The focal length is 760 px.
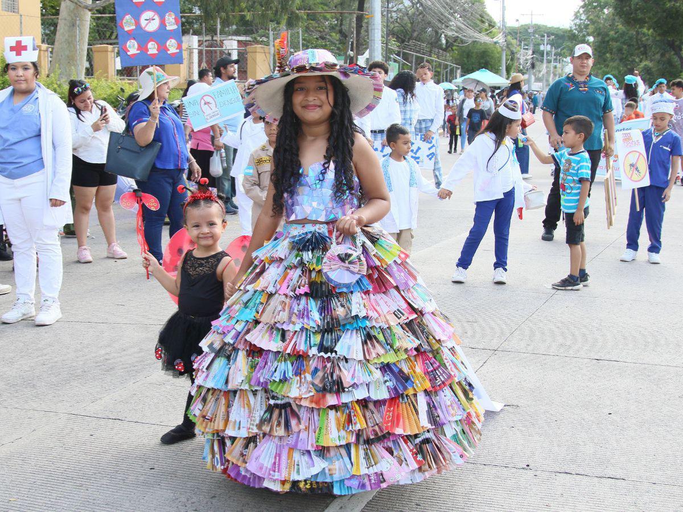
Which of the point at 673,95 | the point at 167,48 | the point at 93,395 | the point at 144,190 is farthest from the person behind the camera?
the point at 673,95

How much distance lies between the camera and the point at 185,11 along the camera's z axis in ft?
132

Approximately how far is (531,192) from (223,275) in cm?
445

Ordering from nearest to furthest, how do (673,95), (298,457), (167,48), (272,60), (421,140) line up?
(298,457)
(167,48)
(421,140)
(673,95)
(272,60)

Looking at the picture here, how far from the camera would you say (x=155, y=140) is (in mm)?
7293

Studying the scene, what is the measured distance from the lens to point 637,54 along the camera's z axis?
148ft

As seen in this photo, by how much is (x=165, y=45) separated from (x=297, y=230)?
6.50 meters

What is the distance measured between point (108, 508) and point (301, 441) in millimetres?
912

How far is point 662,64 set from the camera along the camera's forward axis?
39.4 meters

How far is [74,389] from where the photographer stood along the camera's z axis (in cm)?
450

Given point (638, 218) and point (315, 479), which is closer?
point (315, 479)

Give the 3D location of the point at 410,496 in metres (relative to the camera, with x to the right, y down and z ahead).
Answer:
(0.29, 1.03, 3.26)

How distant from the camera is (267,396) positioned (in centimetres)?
298

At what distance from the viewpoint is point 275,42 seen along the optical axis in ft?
11.4

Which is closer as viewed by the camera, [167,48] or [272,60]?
[167,48]

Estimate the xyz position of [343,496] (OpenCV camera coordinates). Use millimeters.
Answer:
(8, 1001, 3176)

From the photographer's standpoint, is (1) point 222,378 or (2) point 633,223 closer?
(1) point 222,378

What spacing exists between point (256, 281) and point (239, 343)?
27 cm

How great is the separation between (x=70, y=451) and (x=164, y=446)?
0.45m

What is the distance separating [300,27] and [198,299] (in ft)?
93.7

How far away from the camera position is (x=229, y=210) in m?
11.0

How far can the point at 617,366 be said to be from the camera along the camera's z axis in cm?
479

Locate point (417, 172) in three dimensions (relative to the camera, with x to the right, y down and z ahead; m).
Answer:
(0.67, -0.74, 6.72)
